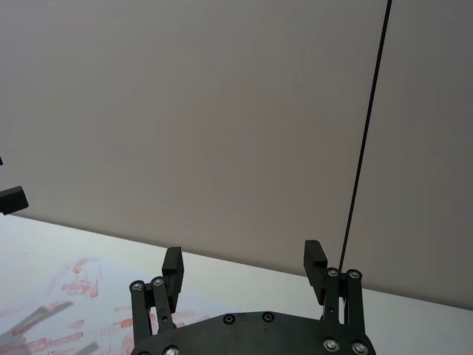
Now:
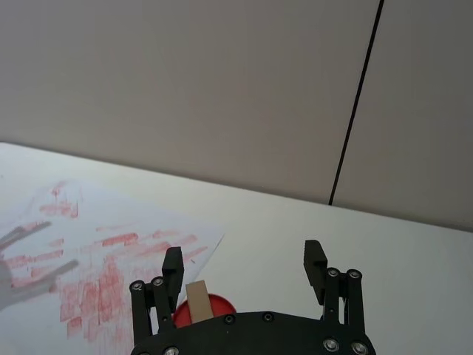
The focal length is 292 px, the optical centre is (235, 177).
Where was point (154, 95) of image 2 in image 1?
[174, 181]
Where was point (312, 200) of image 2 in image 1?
hidden
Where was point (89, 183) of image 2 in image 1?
[108, 260]
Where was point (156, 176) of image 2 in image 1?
hidden
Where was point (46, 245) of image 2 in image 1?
[66, 326]
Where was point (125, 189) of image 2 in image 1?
[142, 267]
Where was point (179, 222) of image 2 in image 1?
[194, 301]
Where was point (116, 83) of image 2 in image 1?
[140, 171]
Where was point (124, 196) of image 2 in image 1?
[141, 274]
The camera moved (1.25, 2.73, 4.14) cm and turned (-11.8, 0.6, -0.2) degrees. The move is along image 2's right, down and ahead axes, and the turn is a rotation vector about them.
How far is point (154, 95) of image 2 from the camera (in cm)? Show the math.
In image 1: (174, 181)
Lens distortion: small
Corrected for the turn = (174, 181) rotated by (11.8, -0.6, 0.2) degrees = (170, 120)
Disparity in y = 120 - 95 = 25 px
Pixels from centre = 120 - 177 = -57 px
Depth = (focal length × move down - pixels from centre × move ahead) / disparity = (292 × 2.73 - (-57) × 4.14) / 25 = (797.16 - (-235.98)) / 25 = 1033.14 / 25 = 41.3 cm
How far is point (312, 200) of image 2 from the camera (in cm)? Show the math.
In image 1: hidden, so can't triangulate
Depth ≈ 43.1 cm
